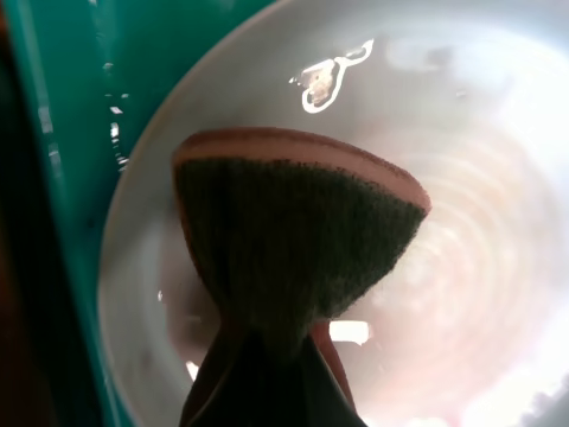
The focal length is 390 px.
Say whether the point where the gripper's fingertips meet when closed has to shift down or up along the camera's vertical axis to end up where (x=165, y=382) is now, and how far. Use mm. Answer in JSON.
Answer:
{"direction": "down", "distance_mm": 26}

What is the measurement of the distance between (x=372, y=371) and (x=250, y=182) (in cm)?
10.0

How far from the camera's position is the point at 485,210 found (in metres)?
0.131

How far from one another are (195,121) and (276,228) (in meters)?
0.051

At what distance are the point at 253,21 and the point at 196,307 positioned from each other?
3.61 inches

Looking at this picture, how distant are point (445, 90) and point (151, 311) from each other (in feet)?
0.387

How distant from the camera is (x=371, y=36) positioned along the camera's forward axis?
112 mm

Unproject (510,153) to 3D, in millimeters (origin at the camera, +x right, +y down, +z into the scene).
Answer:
(74, -20, 126)

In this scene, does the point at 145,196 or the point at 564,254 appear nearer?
the point at 145,196

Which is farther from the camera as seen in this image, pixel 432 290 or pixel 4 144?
pixel 432 290

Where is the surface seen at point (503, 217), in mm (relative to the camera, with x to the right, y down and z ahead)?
(75, 1, 132)

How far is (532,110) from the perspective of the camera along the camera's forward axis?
12.2 cm

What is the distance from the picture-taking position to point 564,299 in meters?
0.144

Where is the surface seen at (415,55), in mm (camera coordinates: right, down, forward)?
(39, -47, 115)

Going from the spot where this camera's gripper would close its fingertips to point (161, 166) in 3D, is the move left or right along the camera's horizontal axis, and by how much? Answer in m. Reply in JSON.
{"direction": "left", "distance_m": 0.034}

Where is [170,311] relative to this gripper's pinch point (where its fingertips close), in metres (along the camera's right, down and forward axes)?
(-0.036, -0.001, 0.035)

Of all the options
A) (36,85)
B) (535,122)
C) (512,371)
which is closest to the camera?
(36,85)

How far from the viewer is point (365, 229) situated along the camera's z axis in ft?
0.279

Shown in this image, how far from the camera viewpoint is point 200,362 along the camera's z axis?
137 millimetres

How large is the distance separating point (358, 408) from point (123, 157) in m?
0.124

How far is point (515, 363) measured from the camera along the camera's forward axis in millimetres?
150

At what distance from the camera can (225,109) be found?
113 mm

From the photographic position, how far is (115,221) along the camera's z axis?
0.118 metres

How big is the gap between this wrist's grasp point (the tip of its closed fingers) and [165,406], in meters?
0.067

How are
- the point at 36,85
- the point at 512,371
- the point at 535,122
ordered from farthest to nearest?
the point at 512,371 → the point at 535,122 → the point at 36,85

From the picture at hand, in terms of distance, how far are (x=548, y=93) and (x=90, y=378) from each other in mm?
178

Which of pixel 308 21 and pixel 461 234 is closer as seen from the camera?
pixel 308 21
